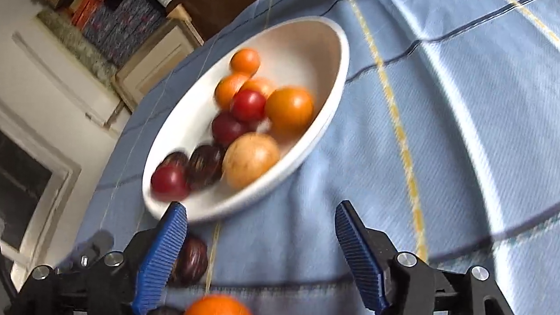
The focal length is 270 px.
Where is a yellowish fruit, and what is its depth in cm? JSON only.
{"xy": [254, 152], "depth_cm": 18.6}
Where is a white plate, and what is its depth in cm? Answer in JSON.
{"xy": [305, 53], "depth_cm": 28.2}
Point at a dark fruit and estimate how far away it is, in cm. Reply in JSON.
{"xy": [190, 266], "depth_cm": 18.6}
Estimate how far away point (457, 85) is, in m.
0.149
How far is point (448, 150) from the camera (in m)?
0.132
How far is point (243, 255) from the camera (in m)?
0.185
